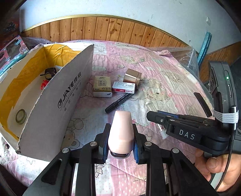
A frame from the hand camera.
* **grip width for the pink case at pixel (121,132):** 2.5cm
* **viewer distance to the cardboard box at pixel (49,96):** 10.0cm
